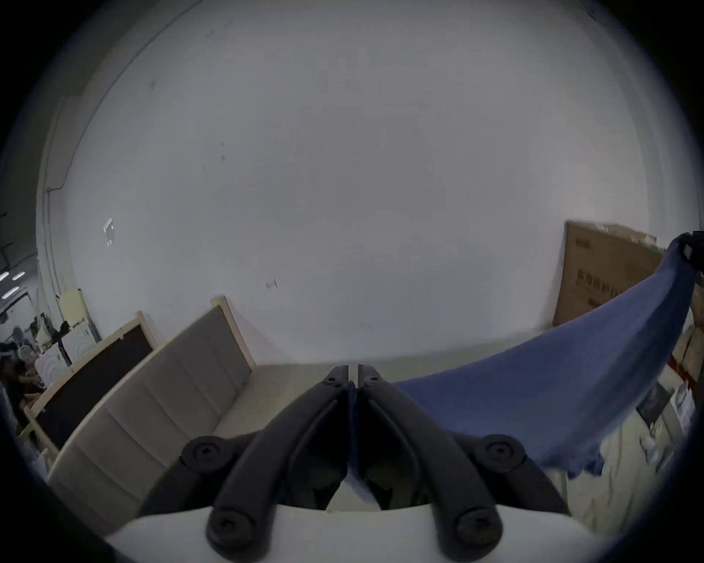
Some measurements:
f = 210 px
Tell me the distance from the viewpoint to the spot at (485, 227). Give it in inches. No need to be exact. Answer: Roughly 25 inches from the viewpoint.
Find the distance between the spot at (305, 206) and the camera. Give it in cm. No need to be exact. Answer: That's 65 centimeters.
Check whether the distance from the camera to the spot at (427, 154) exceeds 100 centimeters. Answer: nope
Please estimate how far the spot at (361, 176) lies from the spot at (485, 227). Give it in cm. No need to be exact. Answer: About 46 centimeters, straight-line.
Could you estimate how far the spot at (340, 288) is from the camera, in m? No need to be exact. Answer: Around 0.74 meters.
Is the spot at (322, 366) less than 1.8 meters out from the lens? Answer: yep
